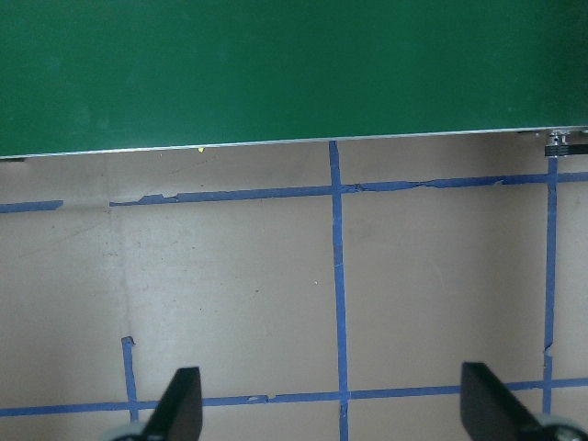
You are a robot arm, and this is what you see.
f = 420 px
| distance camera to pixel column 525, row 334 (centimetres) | 49.2 |
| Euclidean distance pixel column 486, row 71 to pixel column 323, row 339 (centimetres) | 32.6 |
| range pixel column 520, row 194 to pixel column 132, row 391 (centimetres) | 49.9 |
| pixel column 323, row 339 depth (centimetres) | 49.1 |
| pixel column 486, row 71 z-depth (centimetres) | 38.6 |
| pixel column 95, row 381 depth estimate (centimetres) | 49.7 |
